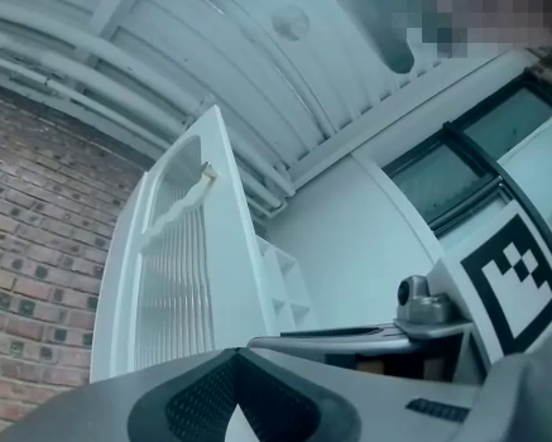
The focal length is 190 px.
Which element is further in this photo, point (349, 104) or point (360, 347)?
point (349, 104)

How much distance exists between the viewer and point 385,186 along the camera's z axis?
1448 millimetres

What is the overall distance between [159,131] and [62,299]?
3.392 ft

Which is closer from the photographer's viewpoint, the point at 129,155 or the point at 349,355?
the point at 349,355

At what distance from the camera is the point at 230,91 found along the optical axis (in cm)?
128.9

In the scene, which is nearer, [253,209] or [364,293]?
[364,293]

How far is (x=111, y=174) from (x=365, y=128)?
192.0cm

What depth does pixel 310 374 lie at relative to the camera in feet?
0.221

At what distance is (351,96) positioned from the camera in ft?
5.147

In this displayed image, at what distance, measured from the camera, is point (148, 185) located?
47.0 cm

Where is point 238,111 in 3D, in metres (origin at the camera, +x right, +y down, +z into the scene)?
(-0.262, -0.865, 1.417)

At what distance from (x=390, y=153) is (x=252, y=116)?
1283mm

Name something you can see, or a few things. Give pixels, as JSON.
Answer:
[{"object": "slatted panel", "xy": [174, 274]}]

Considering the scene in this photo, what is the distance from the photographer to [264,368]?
0.073 m

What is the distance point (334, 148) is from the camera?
174.7 centimetres

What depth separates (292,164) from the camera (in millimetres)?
1937

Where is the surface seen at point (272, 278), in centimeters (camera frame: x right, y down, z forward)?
(-1.3, 27.9, 90.7)

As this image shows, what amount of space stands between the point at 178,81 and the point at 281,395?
162.4 centimetres
